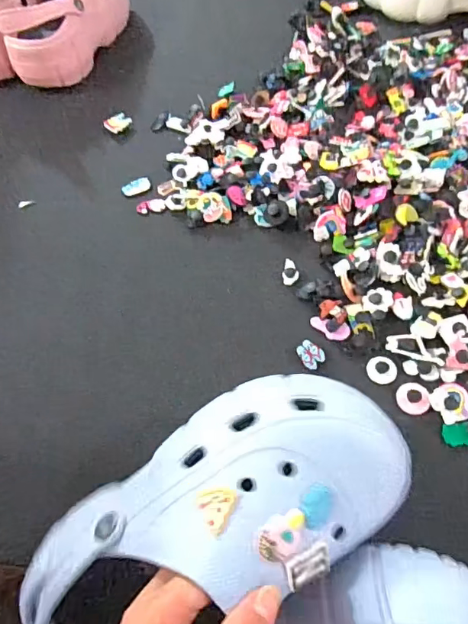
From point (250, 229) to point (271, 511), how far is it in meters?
0.327

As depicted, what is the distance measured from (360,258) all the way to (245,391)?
0.218 metres

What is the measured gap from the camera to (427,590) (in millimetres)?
249

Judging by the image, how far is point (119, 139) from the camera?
61.8 centimetres

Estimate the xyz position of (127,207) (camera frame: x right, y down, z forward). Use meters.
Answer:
(-0.117, -0.115, 0.550)

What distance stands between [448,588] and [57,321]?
1.275ft

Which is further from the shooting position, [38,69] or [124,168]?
[38,69]

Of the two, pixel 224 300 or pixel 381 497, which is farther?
pixel 224 300

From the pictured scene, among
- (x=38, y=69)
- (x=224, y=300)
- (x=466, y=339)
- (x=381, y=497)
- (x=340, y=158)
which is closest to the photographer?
(x=381, y=497)

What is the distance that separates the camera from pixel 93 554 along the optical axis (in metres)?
0.267

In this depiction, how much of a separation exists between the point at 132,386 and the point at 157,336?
0.055m

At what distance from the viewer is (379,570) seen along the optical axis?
0.866 ft

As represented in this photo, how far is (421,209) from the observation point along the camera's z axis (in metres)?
0.468

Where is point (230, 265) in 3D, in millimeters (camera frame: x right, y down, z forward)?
(-4, -46, 499)

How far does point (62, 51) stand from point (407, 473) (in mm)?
653

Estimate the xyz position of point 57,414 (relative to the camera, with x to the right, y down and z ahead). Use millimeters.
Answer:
(-156, 91, 436)

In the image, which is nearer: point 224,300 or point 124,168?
point 224,300

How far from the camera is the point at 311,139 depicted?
22.32 inches

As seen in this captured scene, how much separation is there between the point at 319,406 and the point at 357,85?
18.90 inches

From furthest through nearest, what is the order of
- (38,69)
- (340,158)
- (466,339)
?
(38,69), (340,158), (466,339)

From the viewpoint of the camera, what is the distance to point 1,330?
1.574 ft

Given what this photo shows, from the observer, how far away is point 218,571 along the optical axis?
238 millimetres

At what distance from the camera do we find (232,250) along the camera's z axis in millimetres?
508
